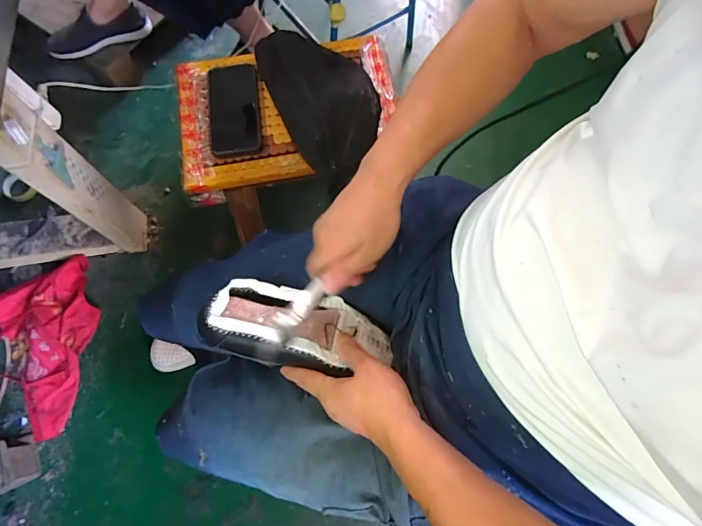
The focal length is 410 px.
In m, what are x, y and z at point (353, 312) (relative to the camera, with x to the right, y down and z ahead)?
(0.002, 0.057, 0.474)

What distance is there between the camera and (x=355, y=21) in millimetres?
1394

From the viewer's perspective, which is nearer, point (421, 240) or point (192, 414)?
point (421, 240)

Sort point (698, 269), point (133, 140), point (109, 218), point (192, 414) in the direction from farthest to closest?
point (133, 140)
point (109, 218)
point (192, 414)
point (698, 269)

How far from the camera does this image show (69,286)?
970 mm

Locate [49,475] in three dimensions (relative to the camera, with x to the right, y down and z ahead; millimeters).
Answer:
(-675, 474, 881)

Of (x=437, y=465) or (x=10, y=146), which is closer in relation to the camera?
(x=437, y=465)

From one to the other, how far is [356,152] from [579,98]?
0.503m

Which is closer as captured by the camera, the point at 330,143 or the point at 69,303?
the point at 330,143

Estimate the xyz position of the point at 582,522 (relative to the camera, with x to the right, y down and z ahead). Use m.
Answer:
(0.202, 0.227, 0.369)

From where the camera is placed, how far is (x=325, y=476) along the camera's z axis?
426 mm

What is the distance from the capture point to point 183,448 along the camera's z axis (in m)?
0.507

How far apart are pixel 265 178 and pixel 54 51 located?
0.968 meters

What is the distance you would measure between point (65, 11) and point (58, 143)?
0.807 meters

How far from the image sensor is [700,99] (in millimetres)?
224

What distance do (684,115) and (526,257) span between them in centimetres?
11.6

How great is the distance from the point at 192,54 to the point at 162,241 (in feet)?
2.218

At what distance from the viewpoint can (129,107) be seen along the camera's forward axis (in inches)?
47.25

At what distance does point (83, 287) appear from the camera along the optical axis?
0.997m

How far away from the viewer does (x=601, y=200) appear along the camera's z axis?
280 mm

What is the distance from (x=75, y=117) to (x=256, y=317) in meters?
1.073

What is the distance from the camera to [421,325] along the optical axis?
428mm

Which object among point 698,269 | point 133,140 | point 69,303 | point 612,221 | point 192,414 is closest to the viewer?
point 698,269
